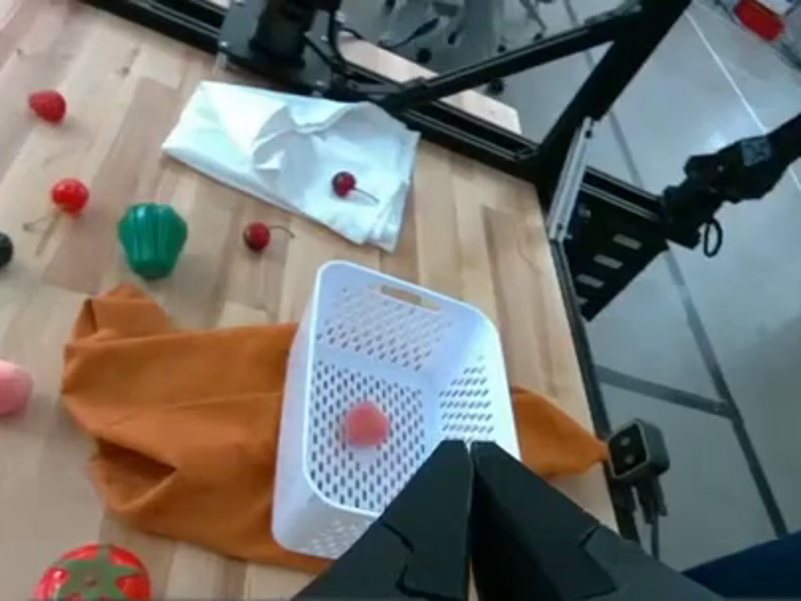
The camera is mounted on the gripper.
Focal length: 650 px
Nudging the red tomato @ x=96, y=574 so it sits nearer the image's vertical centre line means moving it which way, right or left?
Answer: right
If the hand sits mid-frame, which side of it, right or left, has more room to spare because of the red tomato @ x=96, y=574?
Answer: right
